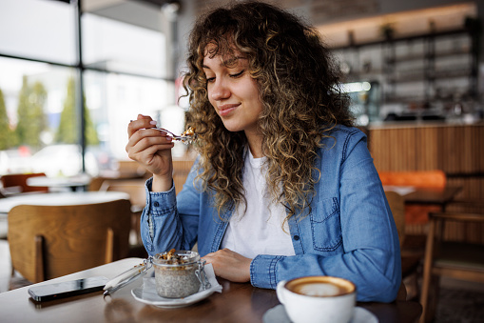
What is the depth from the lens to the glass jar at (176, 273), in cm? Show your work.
Edge pixels: (151, 261), (202, 261)
True span across the line of sight: about 9.7 cm
Apparent span = 202 - 151 = 51 px
Focal length: about 410 px
Distance = focal length * true span / apparent span = 410 * 9.7 / 51 = 78.0 cm
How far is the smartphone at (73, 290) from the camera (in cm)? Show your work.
Edge pixels: (28, 294), (108, 281)
True span across the line of sight: about 16.9 cm
Apparent span = sqrt((108 - 28)^2 + (294 - 281)^2) = 81 px
Distance = focal length * true span / apparent span = 410 * 16.9 / 81 = 85.5 cm
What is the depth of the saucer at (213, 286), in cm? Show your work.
Edge pixels: (131, 294), (218, 282)
True span across the line of sight: about 16.7 cm
Apparent span = sqrt((218 - 131)^2 + (294 - 282)^2) = 88 px
Distance = focal length * true span / apparent span = 410 * 16.7 / 88 = 77.8 cm
